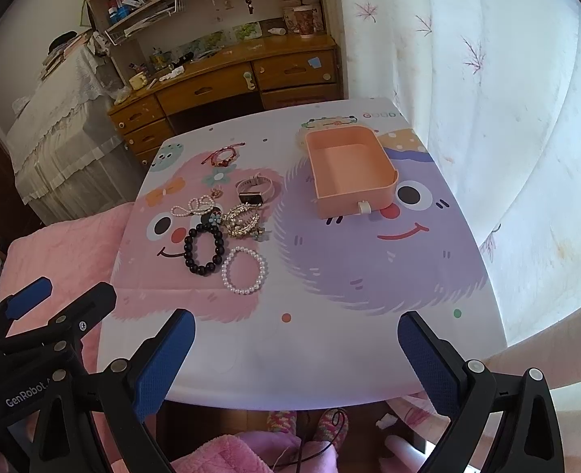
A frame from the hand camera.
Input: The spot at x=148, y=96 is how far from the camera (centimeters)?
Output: about 97.0 centimeters
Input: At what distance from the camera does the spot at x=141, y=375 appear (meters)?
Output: about 0.063 meters
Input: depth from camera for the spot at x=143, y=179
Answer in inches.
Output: about 59.2 inches
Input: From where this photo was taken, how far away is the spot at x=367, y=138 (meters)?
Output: about 0.504 meters
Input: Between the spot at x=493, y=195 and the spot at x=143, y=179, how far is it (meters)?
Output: about 1.849 meters
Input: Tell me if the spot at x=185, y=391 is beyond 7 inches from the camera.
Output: yes
